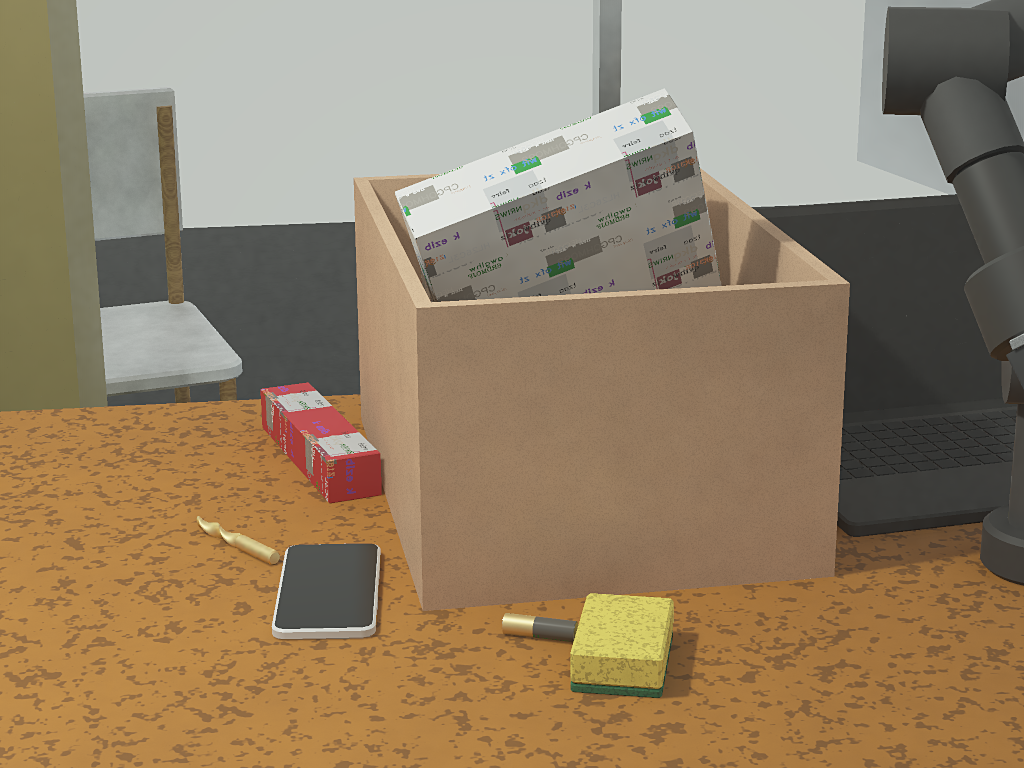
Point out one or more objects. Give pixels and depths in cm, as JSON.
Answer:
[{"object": "sponge", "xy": [622, 646], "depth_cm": 121.6}, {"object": "battery", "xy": [539, 627], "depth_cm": 128.5}]

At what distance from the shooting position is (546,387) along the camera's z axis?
4.257ft

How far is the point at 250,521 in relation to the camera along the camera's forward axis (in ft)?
4.880

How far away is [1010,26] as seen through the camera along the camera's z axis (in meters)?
1.126

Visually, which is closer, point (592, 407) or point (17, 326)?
point (592, 407)

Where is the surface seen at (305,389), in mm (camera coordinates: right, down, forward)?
(-180, 5, 1672)

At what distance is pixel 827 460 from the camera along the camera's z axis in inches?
53.30

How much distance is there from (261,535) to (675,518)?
0.328 meters

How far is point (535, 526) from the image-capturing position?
1.329 metres

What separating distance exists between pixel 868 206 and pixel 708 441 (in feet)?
1.374

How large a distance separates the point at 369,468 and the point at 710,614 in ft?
1.093

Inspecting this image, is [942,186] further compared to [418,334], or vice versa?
[942,186]

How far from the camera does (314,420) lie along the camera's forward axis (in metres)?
1.596

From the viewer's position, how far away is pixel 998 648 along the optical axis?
50.19 inches

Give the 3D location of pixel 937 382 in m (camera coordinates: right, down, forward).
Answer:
(0.373, -0.001, 1.677)

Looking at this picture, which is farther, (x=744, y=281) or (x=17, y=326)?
(x=17, y=326)

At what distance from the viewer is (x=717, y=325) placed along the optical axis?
51.41 inches

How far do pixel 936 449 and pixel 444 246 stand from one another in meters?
0.490
